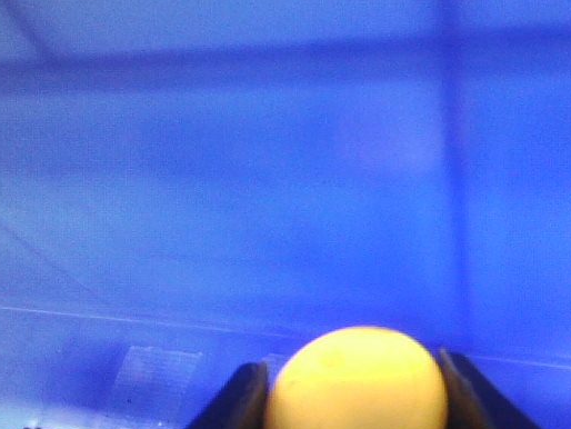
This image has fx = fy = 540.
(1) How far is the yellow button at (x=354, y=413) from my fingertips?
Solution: About 2.5 centimetres
